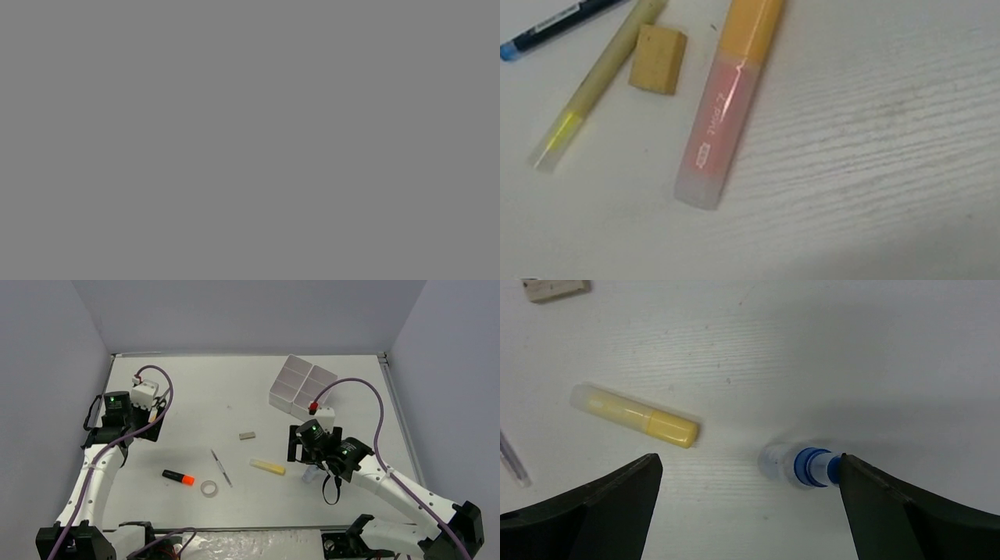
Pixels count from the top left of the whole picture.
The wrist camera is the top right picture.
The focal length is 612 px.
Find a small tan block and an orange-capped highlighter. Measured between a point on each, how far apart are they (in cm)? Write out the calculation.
Small tan block: at (661, 59), depth ≈ 31.0 cm
Orange-capped highlighter: at (731, 90), depth ≈ 29.7 cm
Gap across the image ≈ 4.1 cm
Depth gap = 31.0 − 29.7 = 1.3 cm
Total distance = √(gap across the image² + depth gap²) = √(4.1² + 1.3²) = 4.3 cm
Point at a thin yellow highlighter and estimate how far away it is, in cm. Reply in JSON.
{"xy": [598, 78], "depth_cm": 32.3}
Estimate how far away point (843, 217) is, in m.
0.30
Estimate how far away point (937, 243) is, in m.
0.29
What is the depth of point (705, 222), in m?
0.32
